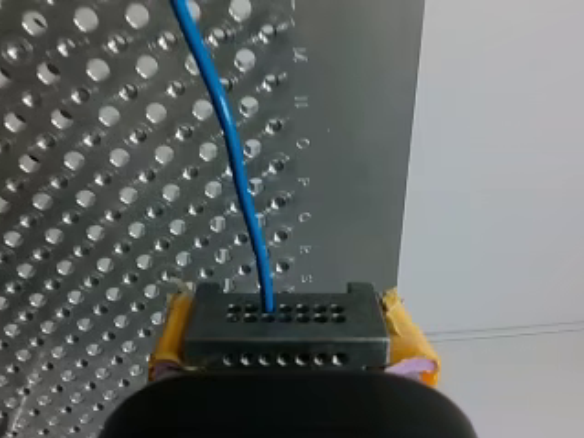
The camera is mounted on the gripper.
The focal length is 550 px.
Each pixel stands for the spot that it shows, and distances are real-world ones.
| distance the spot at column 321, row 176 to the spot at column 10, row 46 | 14.0 centimeters |
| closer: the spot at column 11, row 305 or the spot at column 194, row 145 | the spot at column 194, row 145 |
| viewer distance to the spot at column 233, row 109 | 23.8 centimeters |
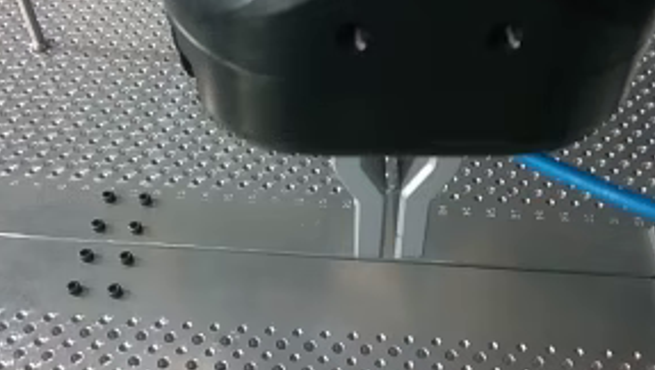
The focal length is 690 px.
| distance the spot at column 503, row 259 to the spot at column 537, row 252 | 2.9 centimeters |
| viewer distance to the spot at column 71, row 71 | 68.7 centimeters |
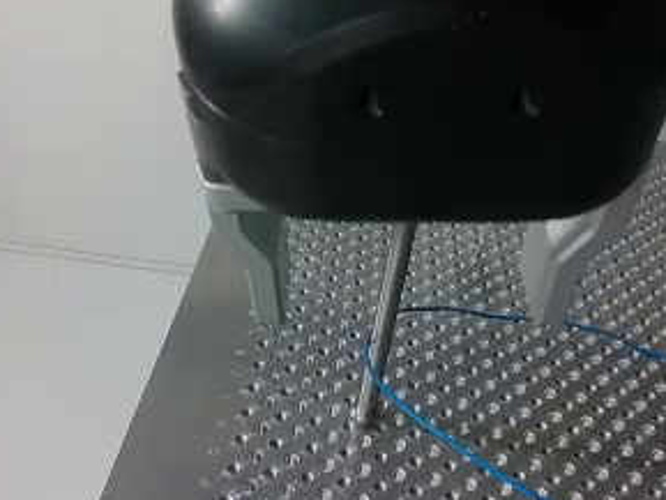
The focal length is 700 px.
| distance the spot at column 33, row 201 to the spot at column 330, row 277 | 114.7 centimeters |
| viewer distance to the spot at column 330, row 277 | 52.7 centimeters |
